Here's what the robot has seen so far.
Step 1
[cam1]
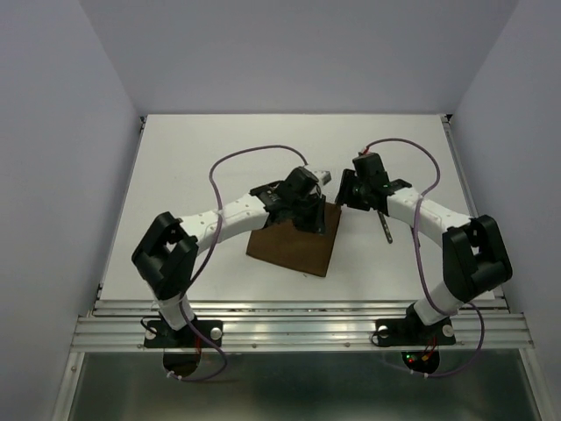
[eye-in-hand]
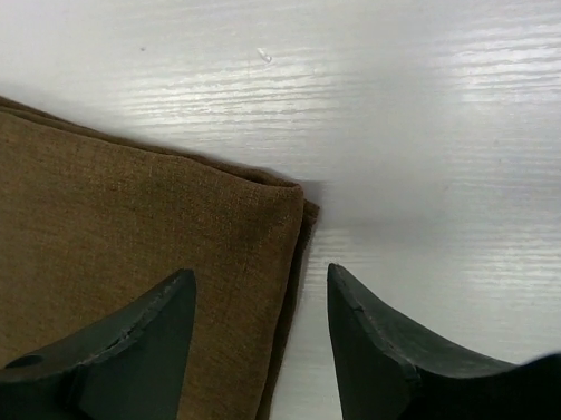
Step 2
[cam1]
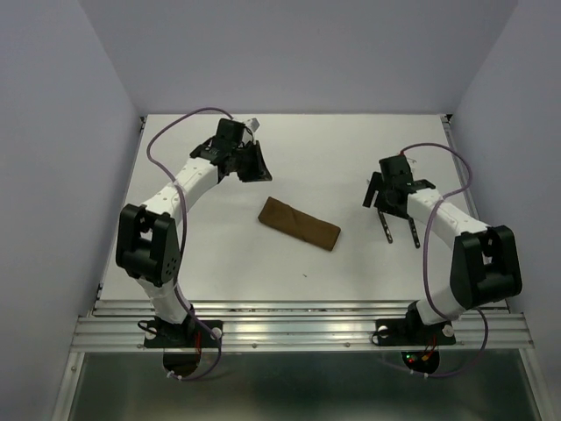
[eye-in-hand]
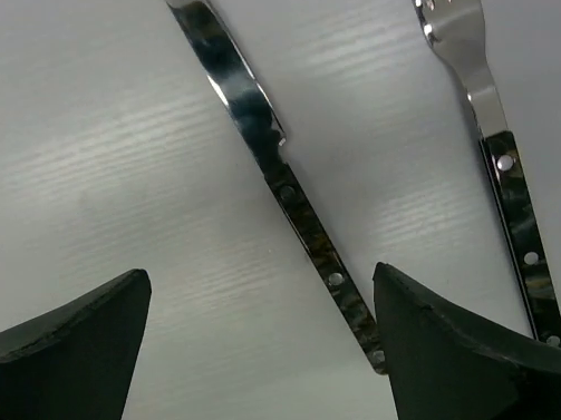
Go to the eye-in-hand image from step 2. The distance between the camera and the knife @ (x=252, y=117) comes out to 7.6 in.
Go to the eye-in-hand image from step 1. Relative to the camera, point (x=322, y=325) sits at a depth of 8.5 in.
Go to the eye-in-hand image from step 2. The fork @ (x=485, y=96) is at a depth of 7.4 in.
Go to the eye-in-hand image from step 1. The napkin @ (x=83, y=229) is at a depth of 9.3 in.
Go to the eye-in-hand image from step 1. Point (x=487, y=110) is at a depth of 7.0 in.
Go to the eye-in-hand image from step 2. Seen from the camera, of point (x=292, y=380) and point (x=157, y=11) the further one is point (x=292, y=380).
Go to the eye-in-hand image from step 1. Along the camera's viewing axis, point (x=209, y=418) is 9.5 in out.
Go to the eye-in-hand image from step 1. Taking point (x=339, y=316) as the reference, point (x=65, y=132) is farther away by 3.9 in.
